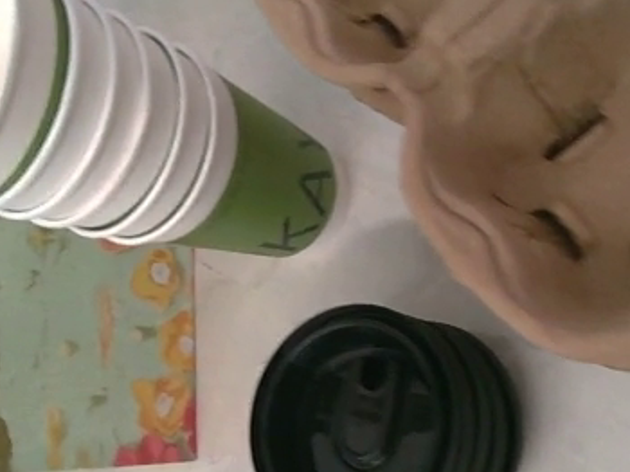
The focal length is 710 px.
Q: Range to the black lids at pixel <386, 424>?
A: 132mm
B: 63mm
C: 275mm
A: C: 275mm
Q: Nearer to camera: the spot at <420, 60>, or the spot at <89, 229>?
A: the spot at <89, 229>
B: the spot at <420, 60>
A: B: the spot at <420, 60>
Q: Which would the camera see as farther away: the spot at <540, 290> or the spot at <278, 80>?
A: the spot at <278, 80>
B: the spot at <540, 290>
A: A: the spot at <278, 80>
Q: What's the length of the vector from the black lids at pixel <386, 424> to the spot at <447, 397>?
A: 22mm
B: 80mm
C: 52mm
D: 34mm
A: D: 34mm
Q: From the camera, how far is the spot at <148, 197>?
A: 519mm
B: 1861mm
C: 274mm
D: 983mm
A: C: 274mm
